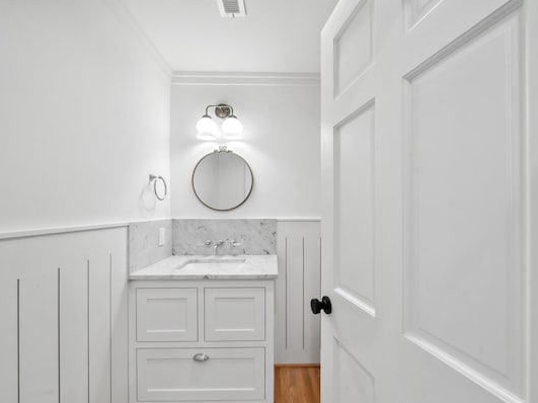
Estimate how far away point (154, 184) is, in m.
2.12
